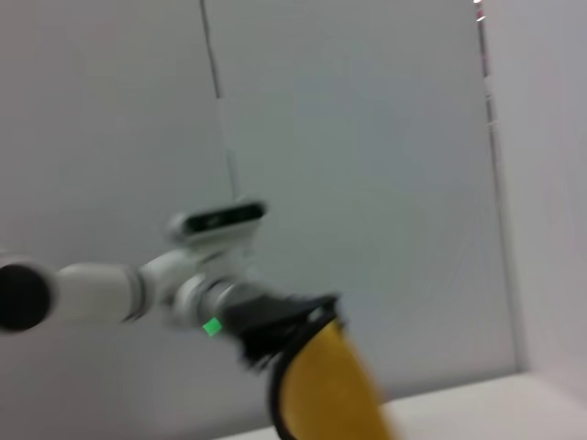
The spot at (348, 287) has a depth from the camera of 34.2 in.
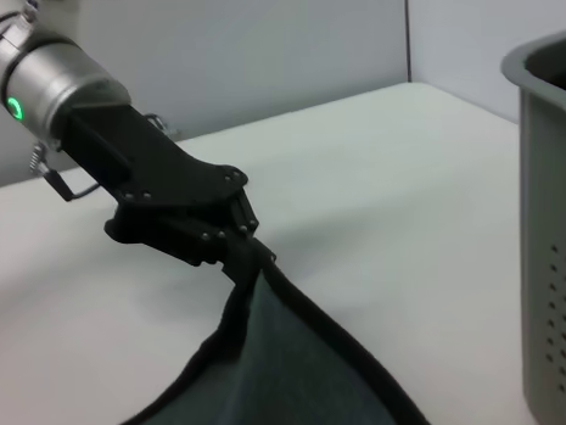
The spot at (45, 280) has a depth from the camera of 24.9 in.
